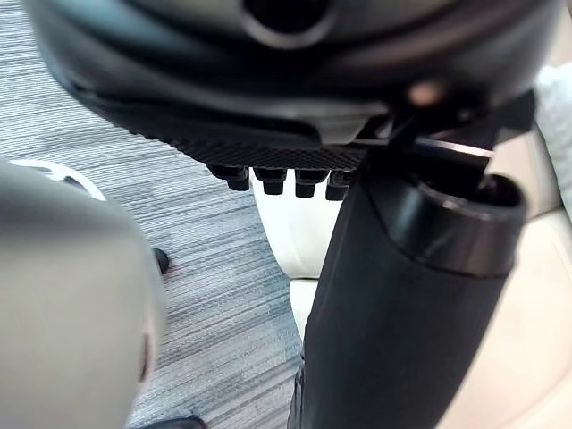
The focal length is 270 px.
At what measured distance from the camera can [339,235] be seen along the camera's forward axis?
0.063 m

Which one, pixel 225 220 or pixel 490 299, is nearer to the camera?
pixel 490 299

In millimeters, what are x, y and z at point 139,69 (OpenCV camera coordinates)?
(-26, -26, 43)

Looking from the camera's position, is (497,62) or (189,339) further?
(189,339)

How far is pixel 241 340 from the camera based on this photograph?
623 millimetres

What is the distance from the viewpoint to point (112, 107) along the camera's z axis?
0.052 metres

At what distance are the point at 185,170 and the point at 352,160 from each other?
1.995 ft

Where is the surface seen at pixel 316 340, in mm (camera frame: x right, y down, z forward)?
(5, 28, 67)

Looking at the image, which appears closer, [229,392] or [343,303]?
[343,303]

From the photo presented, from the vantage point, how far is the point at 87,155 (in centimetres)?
53.9

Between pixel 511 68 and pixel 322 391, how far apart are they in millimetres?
76

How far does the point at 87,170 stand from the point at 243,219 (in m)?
0.328

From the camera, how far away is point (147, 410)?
0.543 meters

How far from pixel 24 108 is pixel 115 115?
0.711 m

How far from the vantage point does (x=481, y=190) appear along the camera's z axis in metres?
0.052

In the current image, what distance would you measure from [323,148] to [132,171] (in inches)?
24.57

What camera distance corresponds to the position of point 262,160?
76 mm

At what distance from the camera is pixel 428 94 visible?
0.153 ft

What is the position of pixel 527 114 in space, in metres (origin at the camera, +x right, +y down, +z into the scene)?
(0.049, -0.024, 0.056)

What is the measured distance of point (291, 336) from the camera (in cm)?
67.0

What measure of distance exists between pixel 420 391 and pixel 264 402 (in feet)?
2.287
